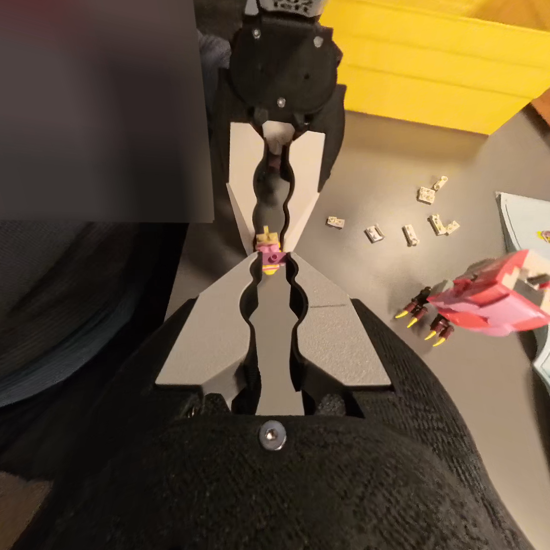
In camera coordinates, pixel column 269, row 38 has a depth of 14.9cm.
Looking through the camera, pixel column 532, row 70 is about 23.4cm away.
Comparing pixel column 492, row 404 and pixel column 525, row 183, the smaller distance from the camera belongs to pixel column 492, row 404.
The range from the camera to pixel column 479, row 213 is 26.1cm.
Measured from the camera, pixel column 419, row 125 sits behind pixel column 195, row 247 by 8.8cm.
